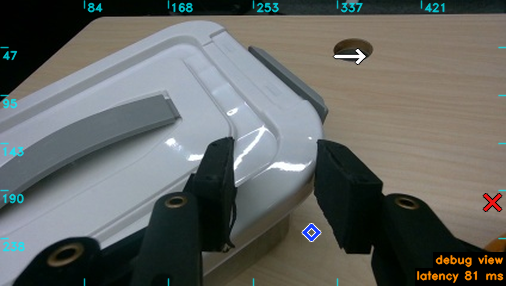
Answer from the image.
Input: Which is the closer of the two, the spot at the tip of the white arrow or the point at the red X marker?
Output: It's the point at the red X marker.
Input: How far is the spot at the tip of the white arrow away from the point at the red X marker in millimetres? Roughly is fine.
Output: Estimated: 233 mm.
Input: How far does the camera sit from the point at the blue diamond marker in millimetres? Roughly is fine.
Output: I'd estimate 223 mm.
